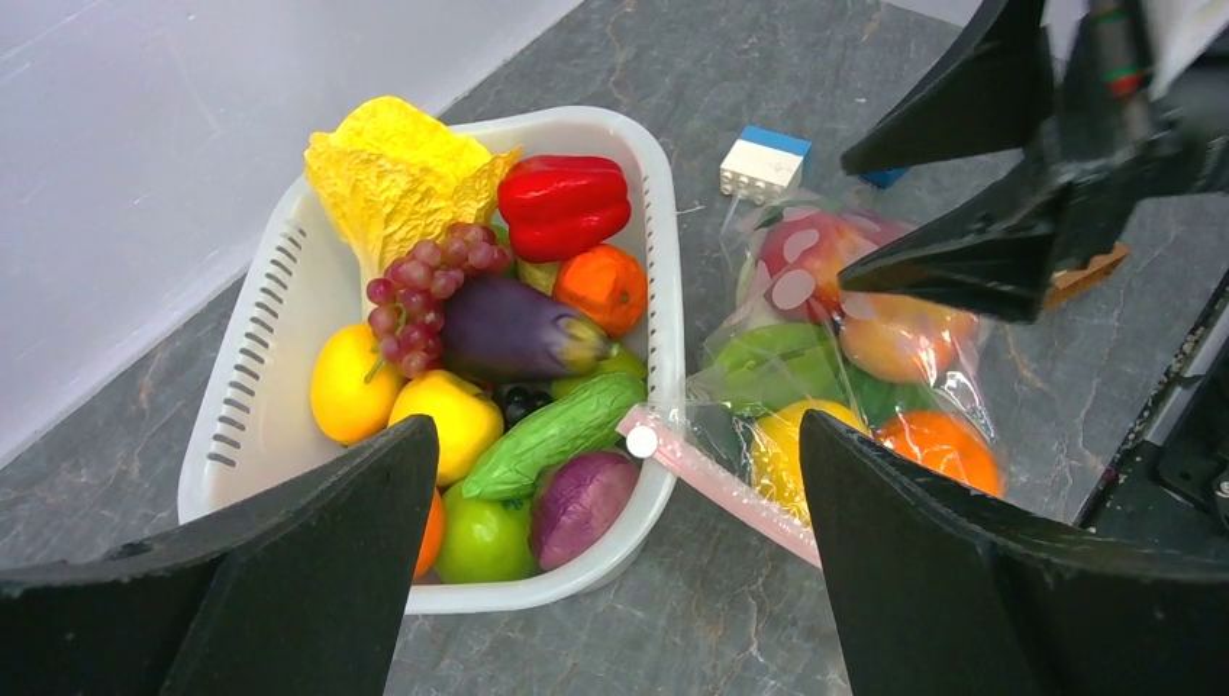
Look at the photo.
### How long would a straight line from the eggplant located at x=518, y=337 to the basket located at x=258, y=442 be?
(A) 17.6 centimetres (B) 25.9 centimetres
A

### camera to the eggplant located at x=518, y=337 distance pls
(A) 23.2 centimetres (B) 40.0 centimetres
B

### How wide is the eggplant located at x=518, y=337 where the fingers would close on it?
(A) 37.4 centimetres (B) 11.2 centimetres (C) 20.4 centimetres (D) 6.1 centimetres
D

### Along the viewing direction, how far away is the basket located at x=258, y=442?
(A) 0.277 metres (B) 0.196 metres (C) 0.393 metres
C

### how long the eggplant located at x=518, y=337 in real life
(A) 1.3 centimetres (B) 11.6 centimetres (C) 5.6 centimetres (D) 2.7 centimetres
B

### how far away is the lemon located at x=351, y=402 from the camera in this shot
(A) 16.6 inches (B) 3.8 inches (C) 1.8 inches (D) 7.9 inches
A

